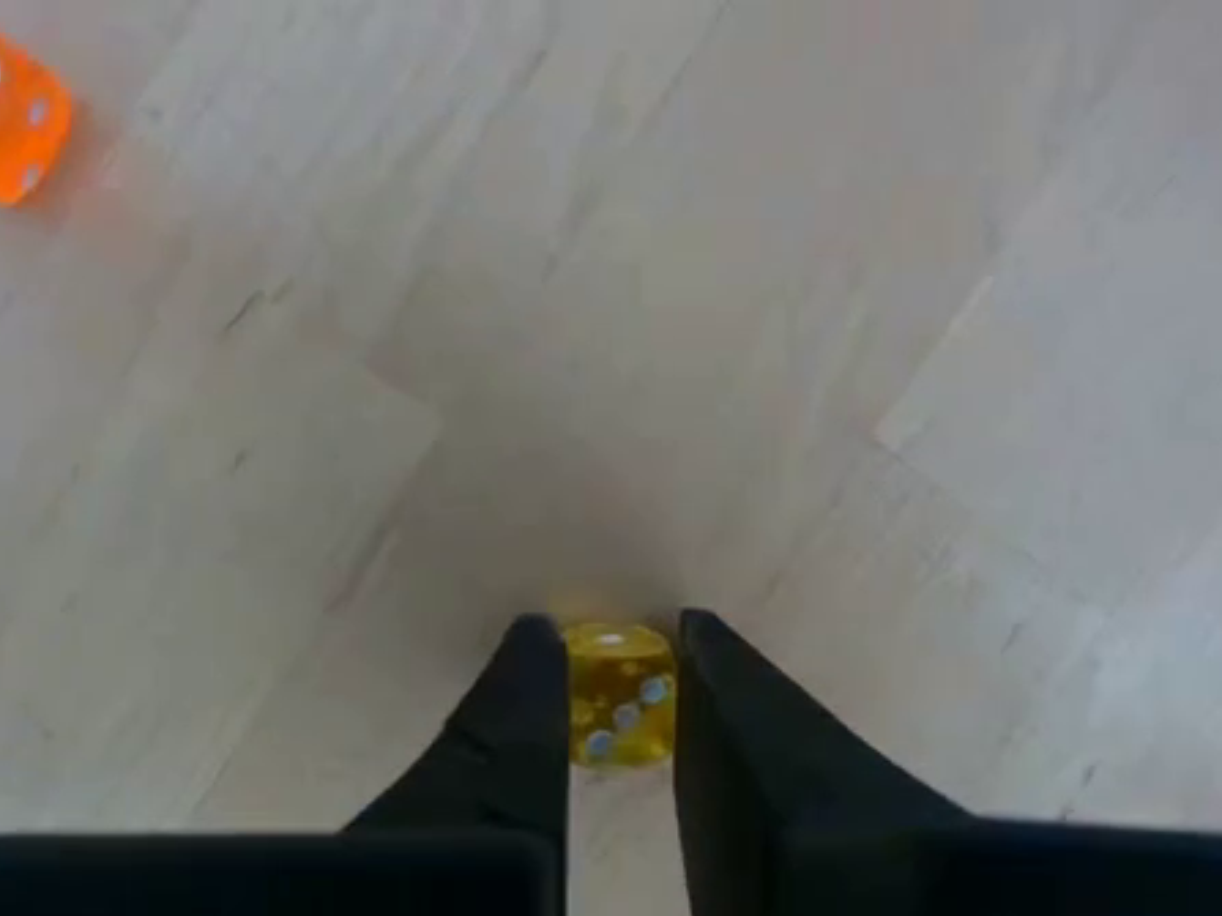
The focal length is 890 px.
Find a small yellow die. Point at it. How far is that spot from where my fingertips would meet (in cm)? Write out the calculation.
Where the fingertips would meet: pixel (587, 657), depth ≈ 11.0 cm
Small yellow die: pixel (619, 690), depth ≈ 9.3 cm
Ahead = object depth − fingertip depth = 9.3 − 11.0 = -1.7 cm
Right of the fingertips ≈ 0.2 cm
Down from the fingertips ≈ 0.1 cm
Total distance = √(ahead² + right² + down²) = √((-1.7)² + 0.2² + 0.1²) = 1.7 cm
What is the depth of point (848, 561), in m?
0.095
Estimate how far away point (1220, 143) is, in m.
0.093
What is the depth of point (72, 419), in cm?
7.7
